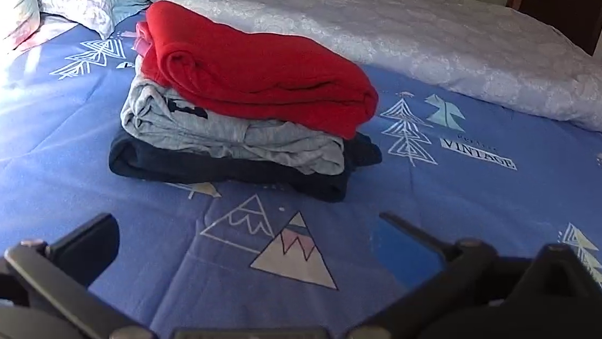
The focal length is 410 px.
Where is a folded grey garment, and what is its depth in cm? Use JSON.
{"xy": [230, 133], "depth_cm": 45.7}
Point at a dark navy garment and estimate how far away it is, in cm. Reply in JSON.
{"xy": [235, 171], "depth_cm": 48.9}
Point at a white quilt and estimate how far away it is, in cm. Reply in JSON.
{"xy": [349, 6], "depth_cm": 114.7}
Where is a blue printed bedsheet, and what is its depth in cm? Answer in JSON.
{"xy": [295, 228], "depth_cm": 45.4}
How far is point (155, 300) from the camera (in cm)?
33.5
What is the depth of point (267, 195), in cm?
49.6
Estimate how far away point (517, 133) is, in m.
0.776
